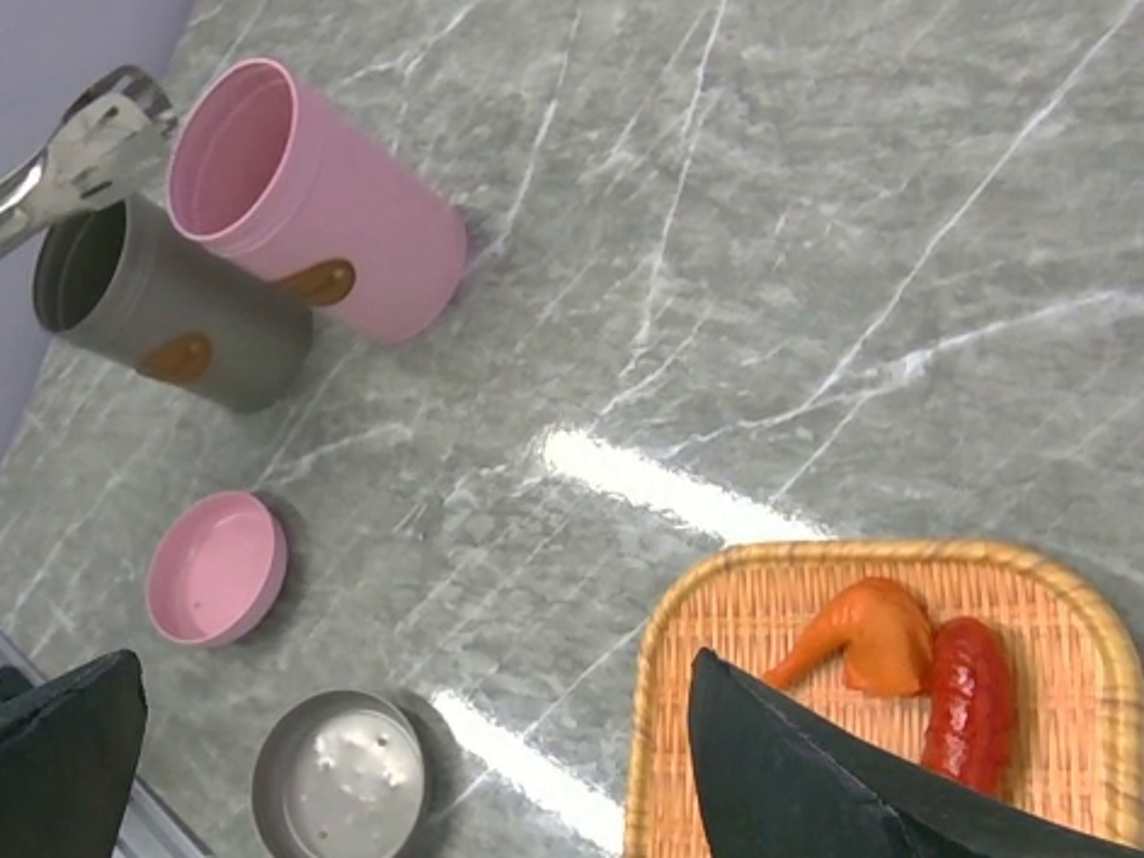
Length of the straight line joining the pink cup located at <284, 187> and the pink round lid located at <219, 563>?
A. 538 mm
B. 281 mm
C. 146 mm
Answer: B
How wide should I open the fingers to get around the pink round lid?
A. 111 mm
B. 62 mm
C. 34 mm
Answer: A
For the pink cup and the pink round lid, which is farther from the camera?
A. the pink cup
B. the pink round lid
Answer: B
